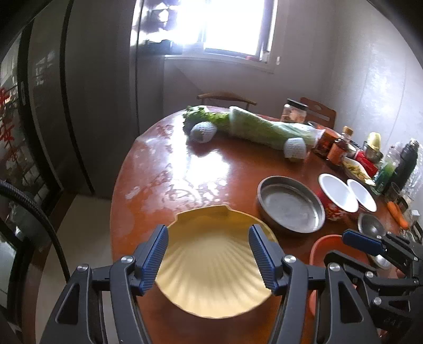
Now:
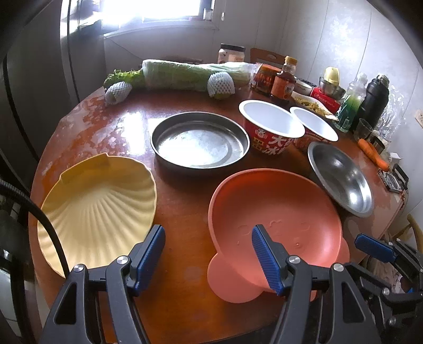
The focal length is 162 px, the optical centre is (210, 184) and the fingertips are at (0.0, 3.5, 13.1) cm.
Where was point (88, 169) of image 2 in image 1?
[204, 215]
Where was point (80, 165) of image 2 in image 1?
[198, 210]
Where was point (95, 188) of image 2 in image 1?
[211, 234]
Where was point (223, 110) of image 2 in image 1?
[293, 171]
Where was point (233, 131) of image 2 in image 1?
[311, 200]
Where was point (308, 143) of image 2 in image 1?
[358, 213]
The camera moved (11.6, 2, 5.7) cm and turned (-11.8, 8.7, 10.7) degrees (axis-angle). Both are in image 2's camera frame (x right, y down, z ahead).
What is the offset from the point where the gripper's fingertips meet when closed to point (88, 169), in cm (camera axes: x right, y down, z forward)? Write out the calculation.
Same point in image 1: (204, 215)
Lens distortion: too large to triangulate
Estimated depth ≈ 15.9 cm
Right of the camera ≈ -15.1 cm
Down from the camera ≈ -1.9 cm
Offset = (right, down, depth) − fingertips = (-15.1, -1.9, 15.9) − (0.0, 3.5, 13.1) = (-15.1, -5.4, 2.8) cm
Between the fingers? no
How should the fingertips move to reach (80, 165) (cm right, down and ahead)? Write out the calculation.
Same point in image 1: (198, 210)
Lens distortion: too large to triangulate
Estimated depth ≈ 15.2 cm
Right of the camera ≈ -16.0 cm
Down from the camera ≈ -2.4 cm
Offset = (right, down, depth) − fingertips = (-16.0, -2.4, 15.2) − (0.0, 3.5, 13.1) = (-16.0, -5.9, 2.1) cm
Between the fingers? no
